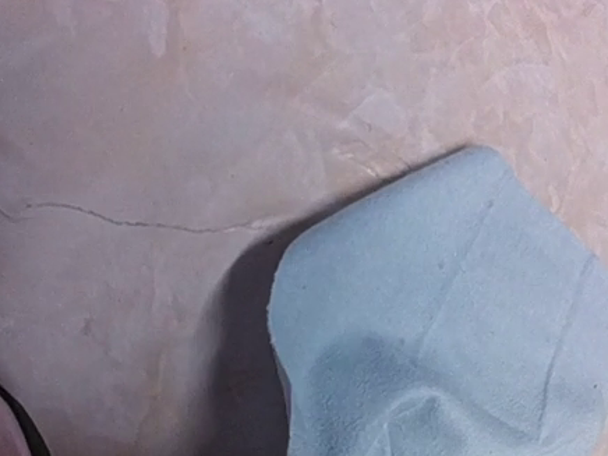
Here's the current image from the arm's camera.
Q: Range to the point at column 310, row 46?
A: From the viewpoint of this photo, the point at column 310, row 46 is 129 mm away.
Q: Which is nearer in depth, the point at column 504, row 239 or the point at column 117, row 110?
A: Of the point at column 504, row 239 and the point at column 117, row 110, the shallower in depth is the point at column 117, row 110.
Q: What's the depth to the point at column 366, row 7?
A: In this image, the depth of the point at column 366, row 7 is roughly 137 mm.
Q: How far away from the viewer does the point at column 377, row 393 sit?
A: From the lens, the point at column 377, row 393 is about 115 mm away.
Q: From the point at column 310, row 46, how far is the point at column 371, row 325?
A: The straight-line distance between the point at column 310, row 46 and the point at column 371, row 325 is 76 mm.
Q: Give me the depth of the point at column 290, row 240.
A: The depth at the point at column 290, row 240 is 120 mm.
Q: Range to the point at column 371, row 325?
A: From where the picture was taken, the point at column 371, row 325 is about 121 mm away.
